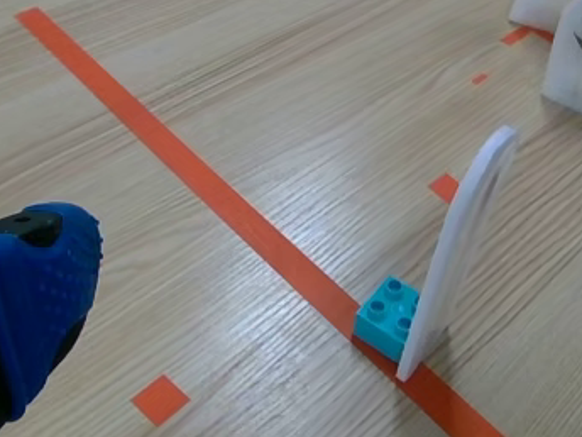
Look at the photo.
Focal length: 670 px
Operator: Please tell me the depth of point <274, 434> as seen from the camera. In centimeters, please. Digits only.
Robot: 31.2
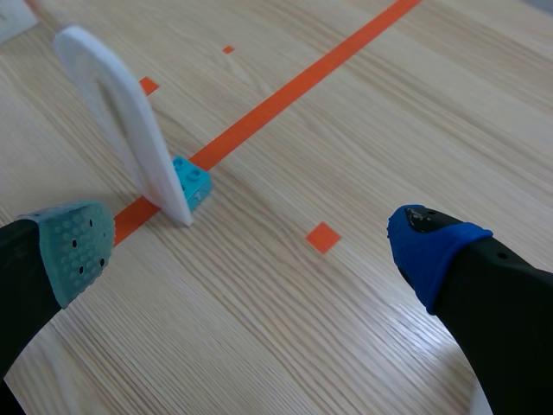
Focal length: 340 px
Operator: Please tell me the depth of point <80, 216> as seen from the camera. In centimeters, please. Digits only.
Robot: 9.8
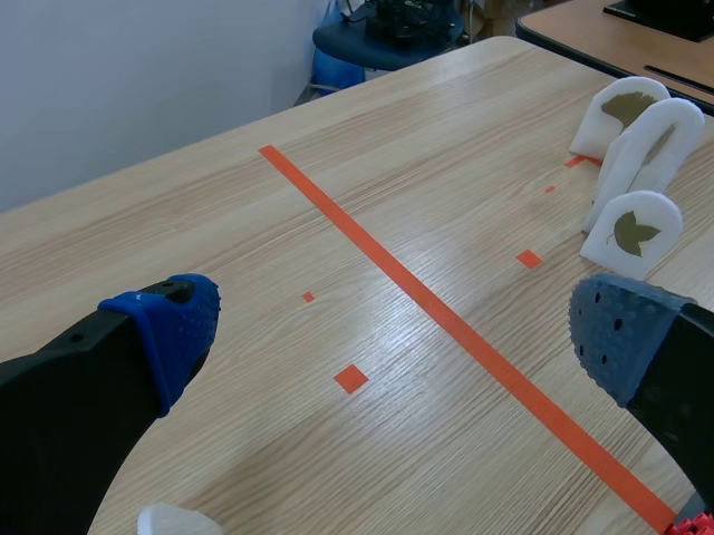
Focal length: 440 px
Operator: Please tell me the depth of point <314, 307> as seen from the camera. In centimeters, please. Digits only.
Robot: 39.4
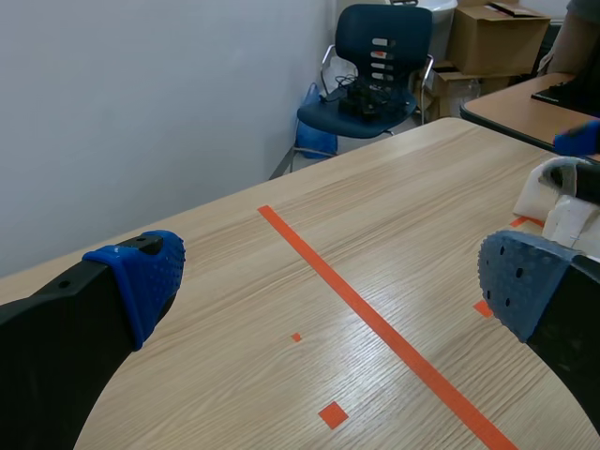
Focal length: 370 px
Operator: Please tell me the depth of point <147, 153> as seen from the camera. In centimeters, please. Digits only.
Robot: 100.4
